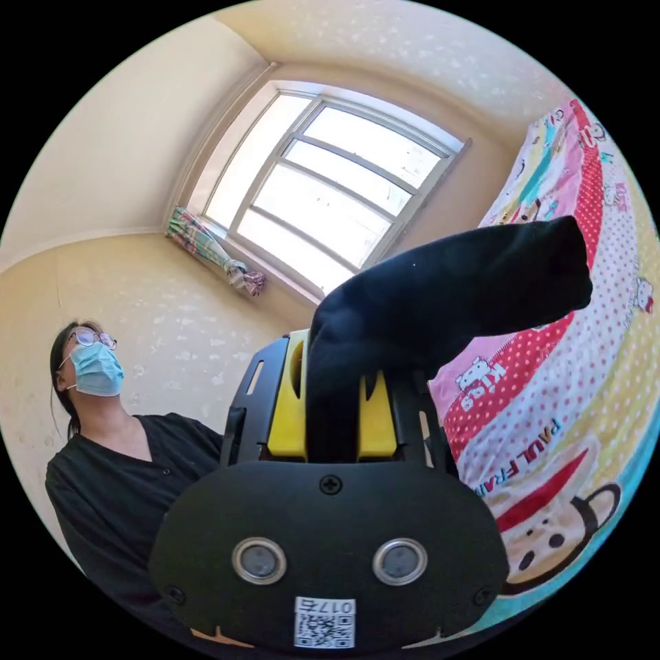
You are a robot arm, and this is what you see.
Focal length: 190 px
What is the depth value of pixel (366, 208), in feet? Tell me briefly.
Answer:
From the lens, pixel (366, 208) is about 4.4 ft away.
what is distance of pixel (219, 278) to the camera
In feet, please. Tell me briefly.
Answer:
Relative to the camera, pixel (219, 278) sits at a depth of 5.0 ft.
Can you tell how far pixel (278, 172) is from the camera, in feet? Tell me briefly.
Answer:
From the viewpoint of this photo, pixel (278, 172) is 4.6 ft away.
Estimate the distance that separates pixel (278, 172) and pixel (339, 199). In feet, please. Tell me briefly.
Answer:
The direct distance between pixel (278, 172) and pixel (339, 199) works out to 2.3 ft.
From the camera, how far is pixel (303, 172), in feet? Tell me briefly.
Answer:
Pixel (303, 172) appears at a camera distance of 4.4 ft.
Pixel (228, 243): more than 9 ft from the lens or not?
Answer:
No.
